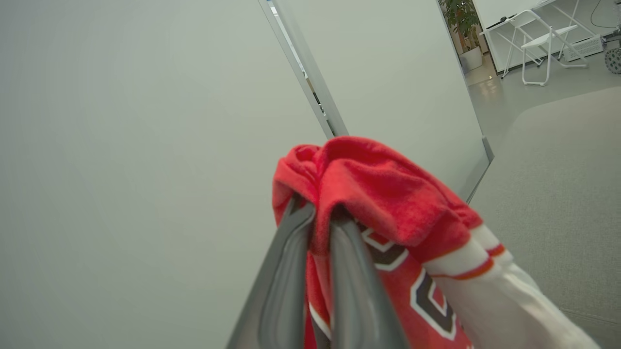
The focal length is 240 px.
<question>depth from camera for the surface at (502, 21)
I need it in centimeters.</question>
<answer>257.7</answer>
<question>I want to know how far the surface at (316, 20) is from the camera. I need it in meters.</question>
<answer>0.699</answer>
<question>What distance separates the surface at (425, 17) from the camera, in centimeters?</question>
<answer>102.1</answer>
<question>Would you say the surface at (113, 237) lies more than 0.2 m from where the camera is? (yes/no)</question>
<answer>Yes</answer>
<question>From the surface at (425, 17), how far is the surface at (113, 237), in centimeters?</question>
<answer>136.1</answer>
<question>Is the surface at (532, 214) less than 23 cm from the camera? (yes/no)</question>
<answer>No</answer>
